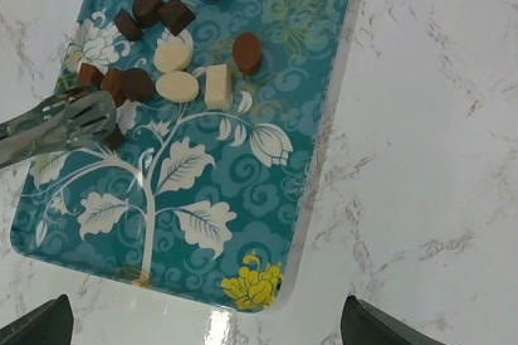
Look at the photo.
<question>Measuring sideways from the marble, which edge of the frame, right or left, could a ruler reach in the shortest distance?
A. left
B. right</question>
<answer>B</answer>
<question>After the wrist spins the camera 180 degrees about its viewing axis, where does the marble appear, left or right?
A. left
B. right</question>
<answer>A</answer>
